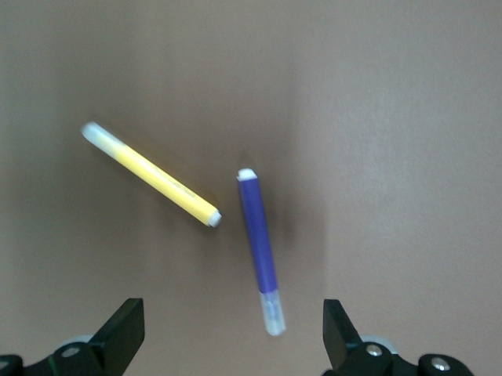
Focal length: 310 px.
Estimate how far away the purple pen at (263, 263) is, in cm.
25.2
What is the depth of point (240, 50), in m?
0.228
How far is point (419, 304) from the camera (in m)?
0.229
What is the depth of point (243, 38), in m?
0.227
